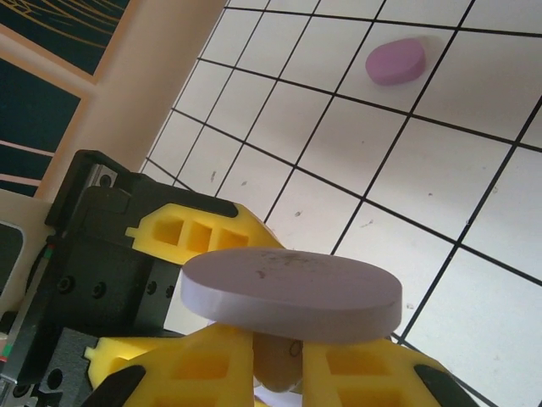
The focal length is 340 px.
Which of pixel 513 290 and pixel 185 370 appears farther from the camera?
pixel 513 290

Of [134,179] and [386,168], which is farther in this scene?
[386,168]

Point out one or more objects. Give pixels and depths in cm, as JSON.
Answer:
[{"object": "white tiled floor", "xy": [440, 170], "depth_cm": 31.8}, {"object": "purple oval pebble-like case", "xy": [395, 61], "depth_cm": 34.8}, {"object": "pale earbud", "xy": [281, 360], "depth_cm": 8.3}, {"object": "lid", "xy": [287, 292], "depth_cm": 7.3}]

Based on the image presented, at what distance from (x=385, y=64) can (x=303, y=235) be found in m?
0.205

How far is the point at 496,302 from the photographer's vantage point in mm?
268

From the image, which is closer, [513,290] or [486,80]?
[513,290]

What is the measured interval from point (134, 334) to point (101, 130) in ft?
1.861

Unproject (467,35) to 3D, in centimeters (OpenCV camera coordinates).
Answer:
(19.9, -17.4, 33.5)

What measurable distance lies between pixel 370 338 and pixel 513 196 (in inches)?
11.08

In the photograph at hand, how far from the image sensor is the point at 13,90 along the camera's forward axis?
50.0cm

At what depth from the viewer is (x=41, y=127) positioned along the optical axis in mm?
541

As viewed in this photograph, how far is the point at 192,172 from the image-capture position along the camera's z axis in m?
0.522

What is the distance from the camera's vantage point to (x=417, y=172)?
330 millimetres

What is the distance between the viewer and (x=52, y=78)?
1.727 feet

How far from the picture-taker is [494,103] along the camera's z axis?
30.6 centimetres

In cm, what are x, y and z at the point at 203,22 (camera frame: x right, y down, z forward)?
(-13.1, -35.9, 64.7)

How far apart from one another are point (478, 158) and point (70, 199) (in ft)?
1.052

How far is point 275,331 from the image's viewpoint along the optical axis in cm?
7.0
